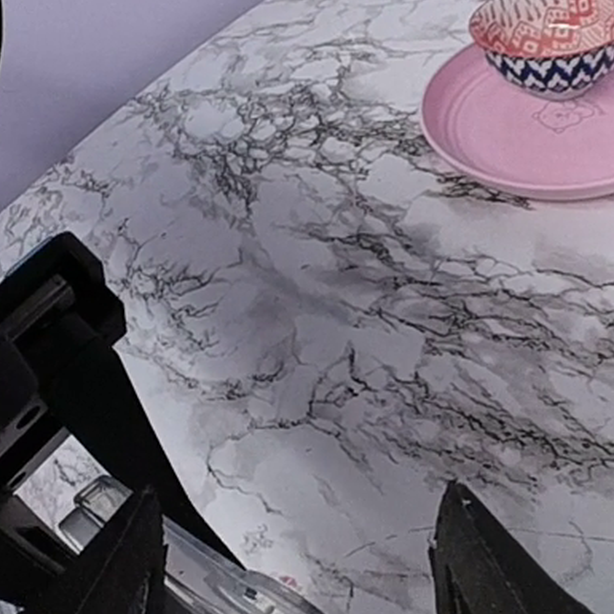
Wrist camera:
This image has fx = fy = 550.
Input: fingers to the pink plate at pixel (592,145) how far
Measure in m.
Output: 0.307 m
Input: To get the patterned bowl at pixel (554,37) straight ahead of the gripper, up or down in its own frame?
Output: Up
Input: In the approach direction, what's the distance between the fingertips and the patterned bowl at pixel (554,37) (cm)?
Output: 34.0 cm
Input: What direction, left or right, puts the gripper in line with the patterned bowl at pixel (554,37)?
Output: Right
